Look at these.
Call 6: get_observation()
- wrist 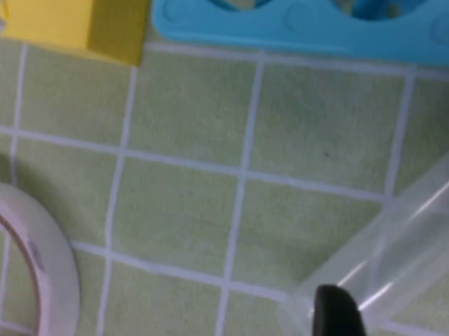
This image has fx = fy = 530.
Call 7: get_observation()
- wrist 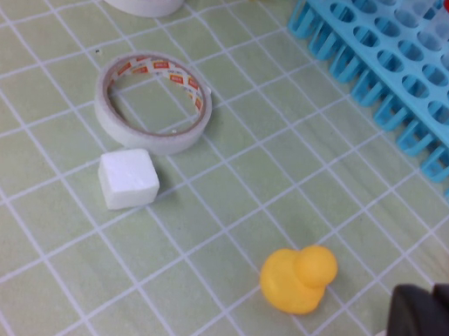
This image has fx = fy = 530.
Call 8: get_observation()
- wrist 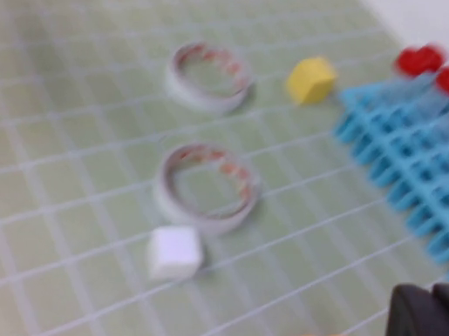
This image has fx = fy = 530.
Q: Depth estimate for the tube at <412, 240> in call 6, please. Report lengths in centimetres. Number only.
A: 17
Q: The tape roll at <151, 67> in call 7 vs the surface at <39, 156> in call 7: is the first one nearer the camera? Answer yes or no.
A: no
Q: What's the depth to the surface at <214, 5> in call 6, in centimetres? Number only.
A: 13
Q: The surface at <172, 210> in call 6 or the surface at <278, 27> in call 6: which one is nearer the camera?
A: surface at <278, 27> in call 6
